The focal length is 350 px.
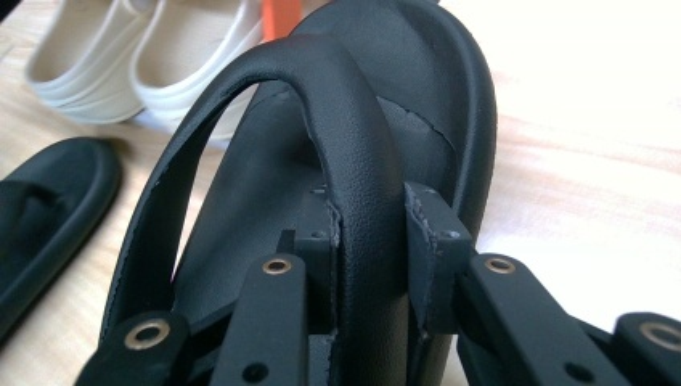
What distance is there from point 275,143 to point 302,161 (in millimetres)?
20

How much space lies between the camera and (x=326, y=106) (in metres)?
0.092

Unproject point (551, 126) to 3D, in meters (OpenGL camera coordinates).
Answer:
(0.117, 0.037, -0.192)

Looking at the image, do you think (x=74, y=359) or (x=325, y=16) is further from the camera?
(x=74, y=359)

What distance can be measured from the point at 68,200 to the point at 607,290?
13.19 inches

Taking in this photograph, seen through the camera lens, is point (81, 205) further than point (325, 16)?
Yes

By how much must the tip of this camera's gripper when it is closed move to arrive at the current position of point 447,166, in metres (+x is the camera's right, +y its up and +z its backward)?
(0.030, 0.016, -0.013)

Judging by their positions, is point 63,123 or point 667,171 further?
point 63,123

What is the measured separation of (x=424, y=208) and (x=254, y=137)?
0.110 m

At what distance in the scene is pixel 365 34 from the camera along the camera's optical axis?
0.552 ft

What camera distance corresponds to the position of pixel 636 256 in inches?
6.13

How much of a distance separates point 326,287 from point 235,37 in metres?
0.181

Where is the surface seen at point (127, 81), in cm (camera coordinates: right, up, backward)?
(-16.1, 8.5, -26.4)

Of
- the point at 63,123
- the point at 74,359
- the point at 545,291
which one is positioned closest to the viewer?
the point at 545,291

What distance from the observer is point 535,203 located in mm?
178

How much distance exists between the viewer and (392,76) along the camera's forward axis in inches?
6.18

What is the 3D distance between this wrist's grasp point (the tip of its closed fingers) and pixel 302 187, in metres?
0.041

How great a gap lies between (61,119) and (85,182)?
0.423 feet

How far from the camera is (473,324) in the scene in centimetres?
6.7

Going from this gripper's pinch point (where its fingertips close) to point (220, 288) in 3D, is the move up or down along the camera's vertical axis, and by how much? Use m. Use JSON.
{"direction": "down", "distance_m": 0.037}

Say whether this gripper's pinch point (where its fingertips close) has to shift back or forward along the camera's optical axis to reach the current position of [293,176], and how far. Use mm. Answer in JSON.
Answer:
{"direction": "forward", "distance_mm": 37}

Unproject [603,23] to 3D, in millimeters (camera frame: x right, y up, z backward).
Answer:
(159, 102, -209)

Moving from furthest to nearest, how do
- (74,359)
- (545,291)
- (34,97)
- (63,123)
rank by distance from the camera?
(34,97) → (63,123) → (74,359) → (545,291)

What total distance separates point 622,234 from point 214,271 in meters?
0.191

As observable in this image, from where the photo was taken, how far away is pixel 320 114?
0.302 ft

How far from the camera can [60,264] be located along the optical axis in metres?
0.242

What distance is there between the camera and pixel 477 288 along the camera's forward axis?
0.212ft
